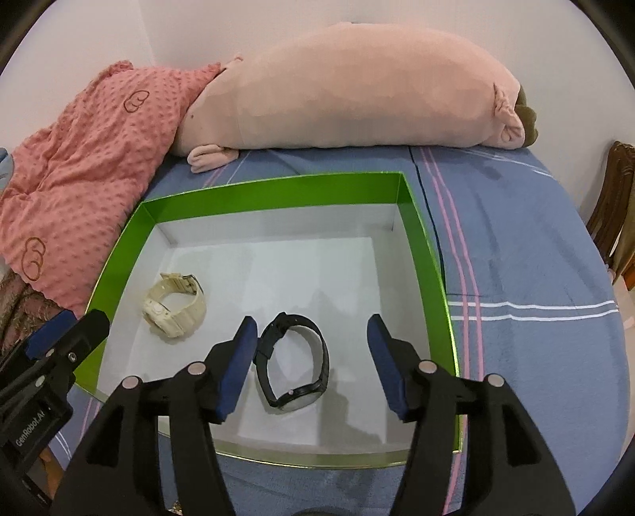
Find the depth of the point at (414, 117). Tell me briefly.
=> About 27.9 cm from the camera.
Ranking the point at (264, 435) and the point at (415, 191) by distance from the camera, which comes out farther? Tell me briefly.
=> The point at (415, 191).
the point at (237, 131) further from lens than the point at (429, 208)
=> yes
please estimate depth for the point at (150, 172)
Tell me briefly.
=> 34.4 cm.
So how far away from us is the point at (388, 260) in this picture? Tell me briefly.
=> I'd estimate 22.2 cm.
